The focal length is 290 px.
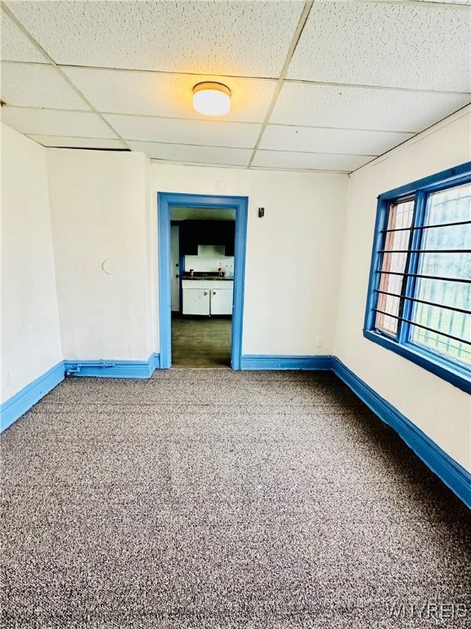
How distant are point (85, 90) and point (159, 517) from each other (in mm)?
2561

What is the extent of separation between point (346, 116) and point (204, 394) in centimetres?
270

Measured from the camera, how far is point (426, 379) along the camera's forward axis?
2174 millimetres

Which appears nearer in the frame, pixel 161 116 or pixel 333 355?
pixel 161 116

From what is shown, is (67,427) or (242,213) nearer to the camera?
(67,427)

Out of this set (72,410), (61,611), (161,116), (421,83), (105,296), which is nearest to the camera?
(61,611)

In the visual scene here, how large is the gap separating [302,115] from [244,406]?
2.47 metres

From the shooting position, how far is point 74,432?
2357 mm

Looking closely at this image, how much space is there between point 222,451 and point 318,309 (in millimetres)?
2204

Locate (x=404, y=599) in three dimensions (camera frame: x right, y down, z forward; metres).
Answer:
(0.72, 1.22, 1.25)

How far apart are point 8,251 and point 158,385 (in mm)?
1865

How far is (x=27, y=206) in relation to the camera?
8.74 feet

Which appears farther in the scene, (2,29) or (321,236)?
(321,236)

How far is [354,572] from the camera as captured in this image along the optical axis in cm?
135

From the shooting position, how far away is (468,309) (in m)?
1.87

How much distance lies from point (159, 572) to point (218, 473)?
0.69 metres

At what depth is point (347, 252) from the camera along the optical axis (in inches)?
138

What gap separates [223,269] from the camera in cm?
723

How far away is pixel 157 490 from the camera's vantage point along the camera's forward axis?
1807 mm

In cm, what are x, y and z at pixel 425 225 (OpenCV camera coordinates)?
(151, -70, 230)

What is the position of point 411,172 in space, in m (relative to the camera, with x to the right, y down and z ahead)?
(1.45, -1.17, 2.39)

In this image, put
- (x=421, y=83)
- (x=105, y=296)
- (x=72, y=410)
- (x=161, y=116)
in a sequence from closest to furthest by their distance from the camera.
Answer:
(x=421, y=83)
(x=161, y=116)
(x=72, y=410)
(x=105, y=296)

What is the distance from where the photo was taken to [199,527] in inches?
61.3
